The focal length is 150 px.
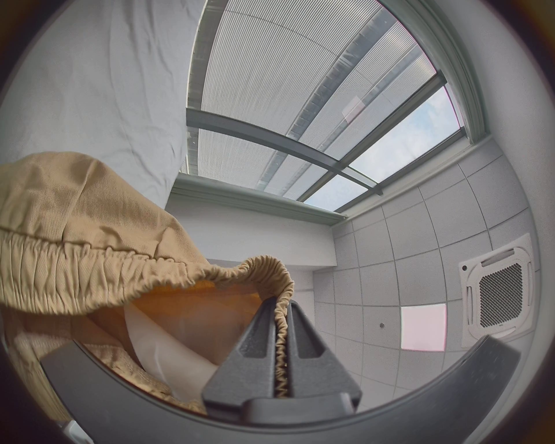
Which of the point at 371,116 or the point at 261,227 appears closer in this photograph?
the point at 371,116

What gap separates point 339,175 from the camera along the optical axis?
1820mm

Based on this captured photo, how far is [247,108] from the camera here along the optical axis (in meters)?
1.056

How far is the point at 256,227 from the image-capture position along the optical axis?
7.190ft

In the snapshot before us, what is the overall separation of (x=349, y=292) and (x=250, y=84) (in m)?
3.024

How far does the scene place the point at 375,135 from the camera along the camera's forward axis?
120.4 cm

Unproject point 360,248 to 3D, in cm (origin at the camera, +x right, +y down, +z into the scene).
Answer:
(136.8, 44.3, 225.4)

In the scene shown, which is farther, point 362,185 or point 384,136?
point 362,185

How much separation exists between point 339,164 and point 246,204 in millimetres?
1313

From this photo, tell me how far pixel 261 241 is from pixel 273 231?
0.863 feet

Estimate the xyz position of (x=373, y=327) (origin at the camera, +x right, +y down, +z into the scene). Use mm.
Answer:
(1435, 1565, 1686)

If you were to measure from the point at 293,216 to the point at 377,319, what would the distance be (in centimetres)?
208.1

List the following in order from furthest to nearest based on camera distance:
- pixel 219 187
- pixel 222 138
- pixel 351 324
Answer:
pixel 351 324 → pixel 219 187 → pixel 222 138

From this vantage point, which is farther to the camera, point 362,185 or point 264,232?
point 264,232

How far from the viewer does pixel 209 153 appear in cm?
136.9

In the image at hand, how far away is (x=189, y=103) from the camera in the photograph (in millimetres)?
933

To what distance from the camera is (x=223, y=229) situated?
6.439 feet

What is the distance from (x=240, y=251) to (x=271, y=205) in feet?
2.532

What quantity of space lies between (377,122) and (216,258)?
2.355 m

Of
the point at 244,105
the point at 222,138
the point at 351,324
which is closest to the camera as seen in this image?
the point at 244,105

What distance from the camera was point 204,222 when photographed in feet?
6.124

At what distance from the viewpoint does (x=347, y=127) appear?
121.4 cm

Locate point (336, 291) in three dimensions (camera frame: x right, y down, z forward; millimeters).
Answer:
(1114, 1304, 2531)
